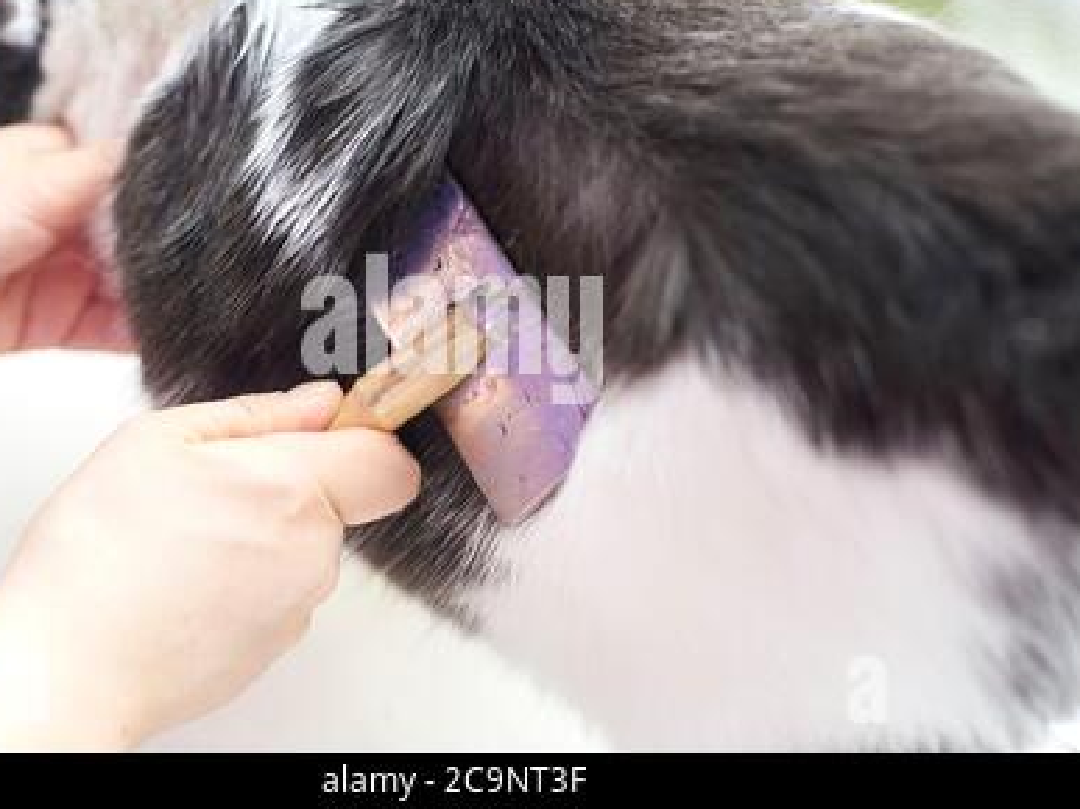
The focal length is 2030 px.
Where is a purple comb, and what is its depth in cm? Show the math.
Location: (514, 366)
Edges: (433, 199), (548, 497)
Apparent span = sqrt((548 - 433)^2 + (497 - 199)^2) = 319 px
True span: about 9.5 cm
Depth = focal length * true span / apparent span = 2030 * 9.5 / 319 = 60.5 cm
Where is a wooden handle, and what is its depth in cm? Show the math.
Location: (414, 375)
Edges: (333, 428), (478, 330)
Apparent span = sqrt((478 - 333)^2 + (428 - 330)^2) = 175 px
True span: about 5.3 cm
Depth = focal length * true span / apparent span = 2030 * 5.3 / 175 = 61.5 cm
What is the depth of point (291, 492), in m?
0.599
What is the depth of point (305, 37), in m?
0.658
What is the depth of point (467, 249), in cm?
61.1
